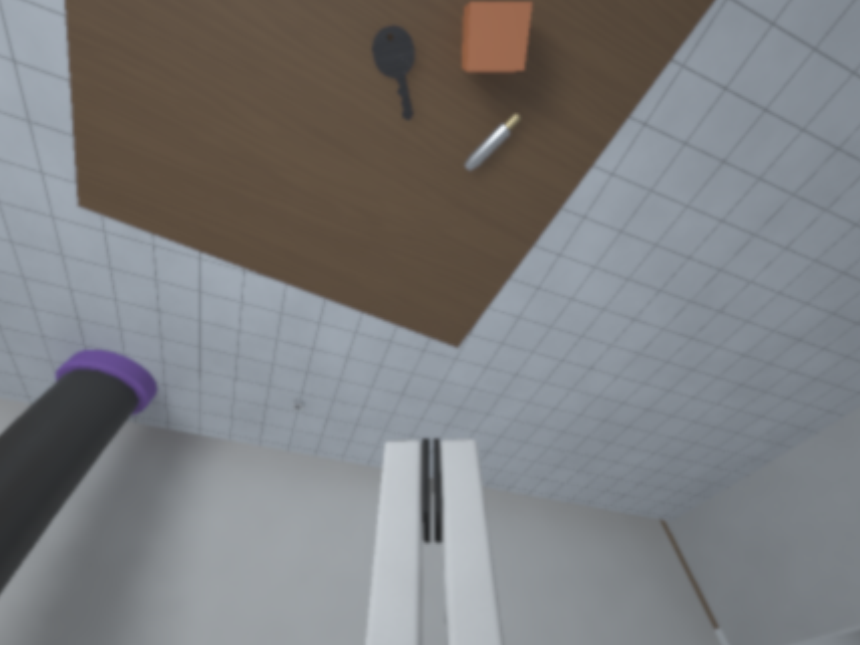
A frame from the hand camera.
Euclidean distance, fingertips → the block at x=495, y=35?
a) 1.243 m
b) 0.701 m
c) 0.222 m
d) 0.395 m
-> c
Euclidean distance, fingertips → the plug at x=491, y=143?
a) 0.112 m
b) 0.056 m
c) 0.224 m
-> c
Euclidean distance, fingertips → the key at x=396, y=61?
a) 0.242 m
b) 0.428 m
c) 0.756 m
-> a
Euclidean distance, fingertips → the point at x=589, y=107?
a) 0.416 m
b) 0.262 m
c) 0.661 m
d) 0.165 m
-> b
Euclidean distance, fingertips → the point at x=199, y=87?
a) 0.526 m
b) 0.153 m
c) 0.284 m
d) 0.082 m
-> c
